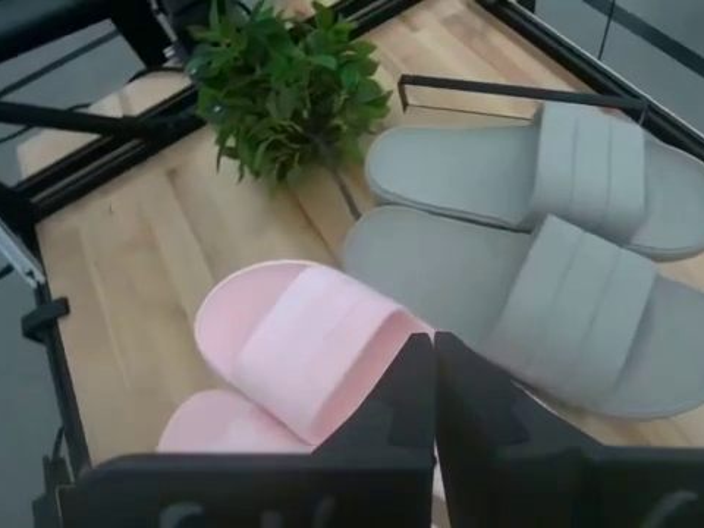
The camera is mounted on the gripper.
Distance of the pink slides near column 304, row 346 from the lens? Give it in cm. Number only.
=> 28.0
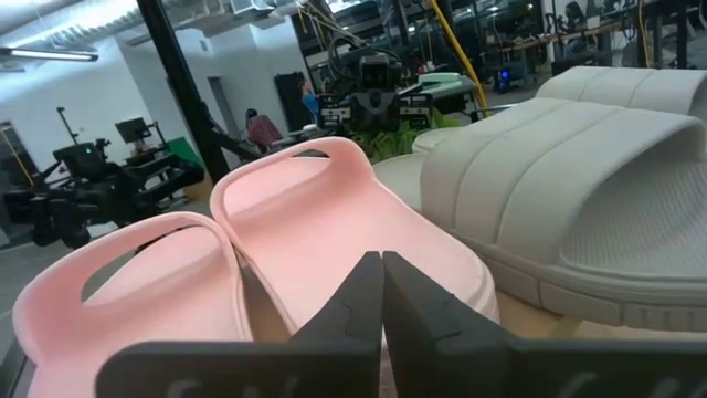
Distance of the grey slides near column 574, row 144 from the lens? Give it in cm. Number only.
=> 14.0
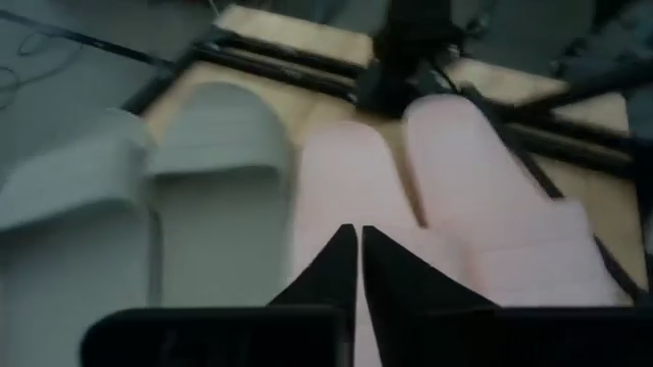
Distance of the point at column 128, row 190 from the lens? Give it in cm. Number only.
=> 21.2
